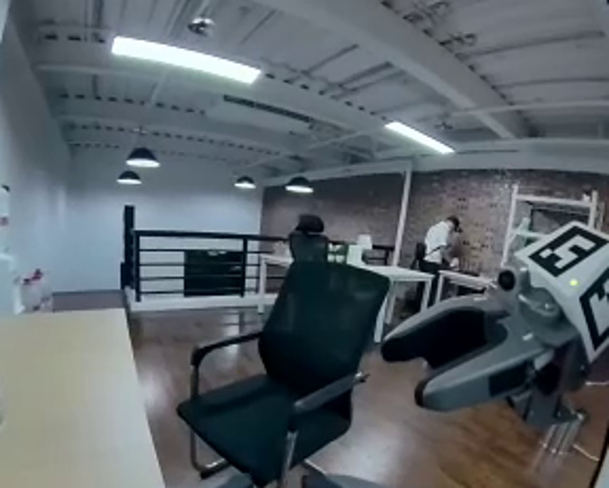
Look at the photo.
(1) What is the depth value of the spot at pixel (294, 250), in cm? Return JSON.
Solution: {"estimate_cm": 300.3}
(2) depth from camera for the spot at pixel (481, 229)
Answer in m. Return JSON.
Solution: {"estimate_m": 4.052}
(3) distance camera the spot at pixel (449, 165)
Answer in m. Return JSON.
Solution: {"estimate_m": 4.554}
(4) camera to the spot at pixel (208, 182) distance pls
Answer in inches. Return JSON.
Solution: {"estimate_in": 221.9}
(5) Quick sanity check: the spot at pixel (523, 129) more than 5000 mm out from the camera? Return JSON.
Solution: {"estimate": false}
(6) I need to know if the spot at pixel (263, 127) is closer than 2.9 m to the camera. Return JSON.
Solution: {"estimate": false}
